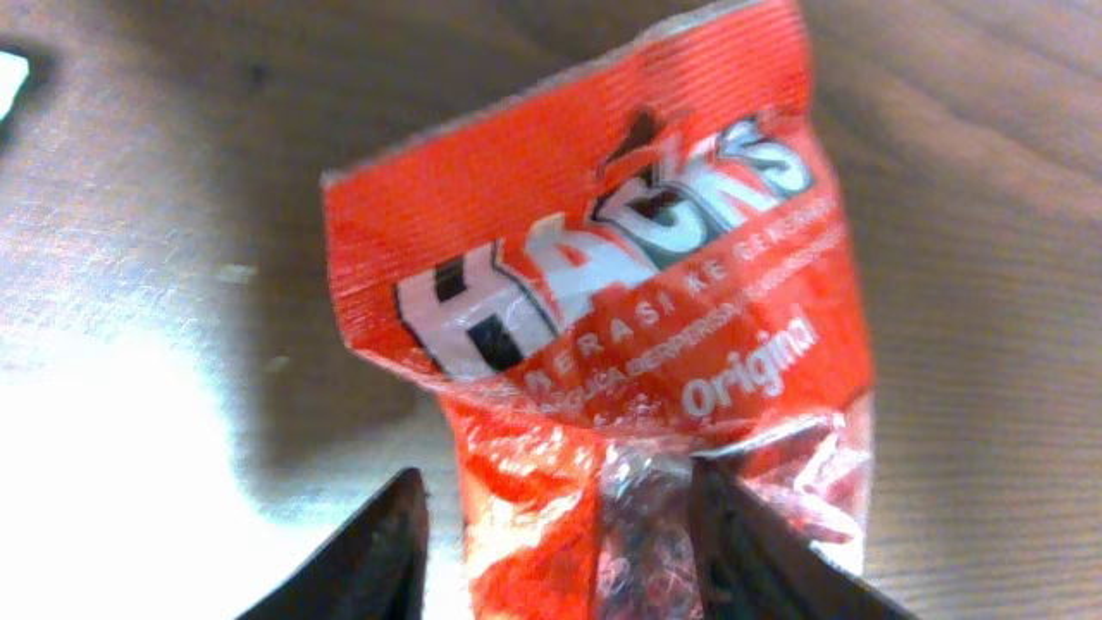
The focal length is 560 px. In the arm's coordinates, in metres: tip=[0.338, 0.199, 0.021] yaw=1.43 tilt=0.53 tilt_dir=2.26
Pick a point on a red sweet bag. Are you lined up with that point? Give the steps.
Red sweet bag: at (603, 276)
Spot straight below the gripper: (524, 490)
Gap right in the picture ≈ 0.004 m
Gap up in the picture ≈ 0.040 m
Picture right, in the arm's axes = (cos(yaw), sin(yaw)) = (cos(1.43), sin(1.43)) = (0.140, 0.990)
Picture up, in the arm's axes = (-sin(yaw), cos(yaw)) = (-0.990, 0.140)
Move = gap right * picture right + gap up * picture up = 0.004 * (0.140, 0.990) + 0.040 * (-0.990, 0.140) = (-0.039, 0.010) m
Goal = tip + move = (0.338, 0.199) + (-0.039, 0.010) = (0.299, 0.209) m
Length of the move = sqrt((-0.039)^2 + 0.010^2) = 0.040 m
Lined up (within 0.02 m)? 0.040 >= 0.02, so no
